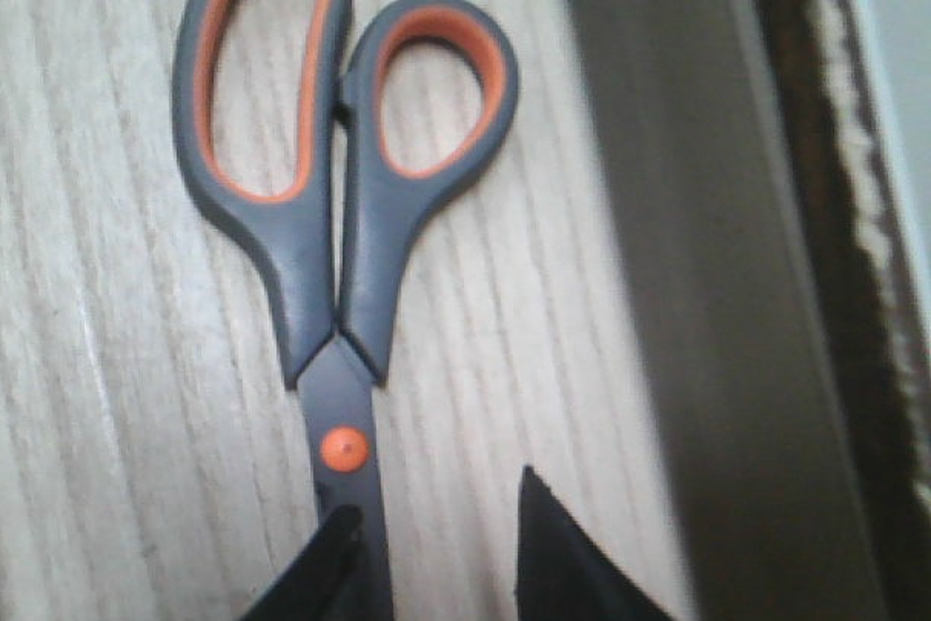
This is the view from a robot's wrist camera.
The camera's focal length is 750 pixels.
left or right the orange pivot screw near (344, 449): left
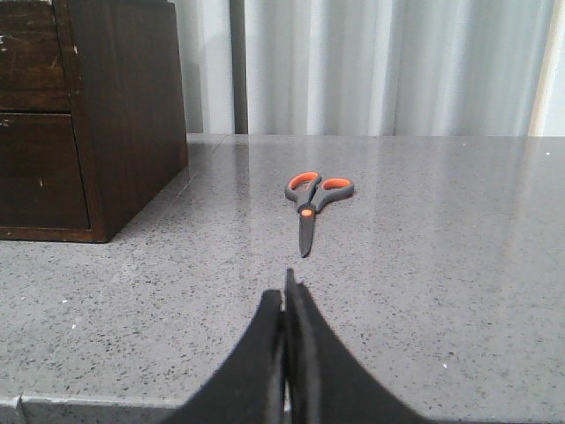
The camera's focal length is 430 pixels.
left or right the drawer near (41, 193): left
